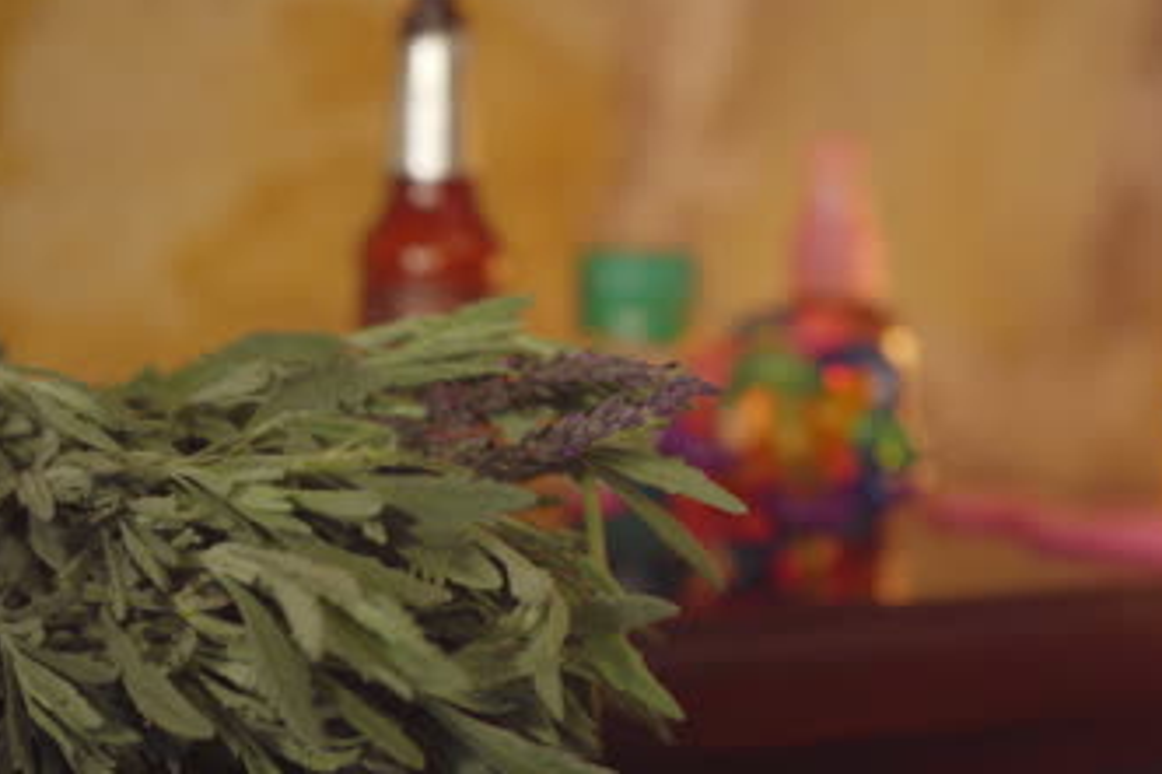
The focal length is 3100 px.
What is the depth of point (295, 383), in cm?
53.5
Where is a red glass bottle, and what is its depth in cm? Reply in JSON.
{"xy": [428, 155], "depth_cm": 82.8}
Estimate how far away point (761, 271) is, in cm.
104.4
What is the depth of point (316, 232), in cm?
95.7
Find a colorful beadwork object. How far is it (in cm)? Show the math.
Position in the image: (803, 415)
Edges: (764, 600), (859, 152)
Span in the image = √((859 − 764)² + (600 − 152)²) = 458 px
Real span ≈ 12.5 cm
Distance = focal length × real span / span in the image = 3100 × 12.5 / 458 = 84.6 cm
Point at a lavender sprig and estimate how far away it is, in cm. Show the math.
Position in the image: (558, 390)
Edges: (400, 439), (712, 387)
Span in the image = √((712 − 400)² + (439 − 387)²) = 316 px
Real span ≈ 5.5 cm
Distance = focal length × real span / span in the image = 3100 × 5.5 / 316 = 54.0 cm
